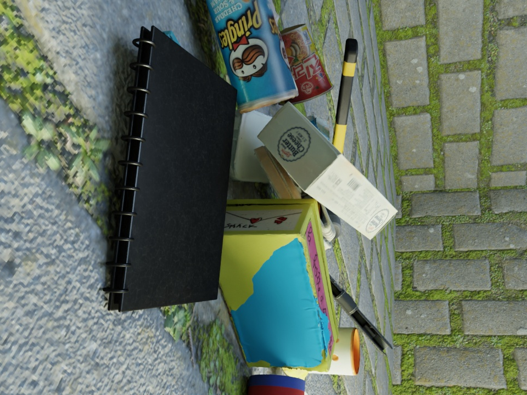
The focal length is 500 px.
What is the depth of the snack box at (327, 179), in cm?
62.8
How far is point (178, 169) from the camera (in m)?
0.461
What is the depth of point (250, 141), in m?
0.677
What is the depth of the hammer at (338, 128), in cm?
85.2
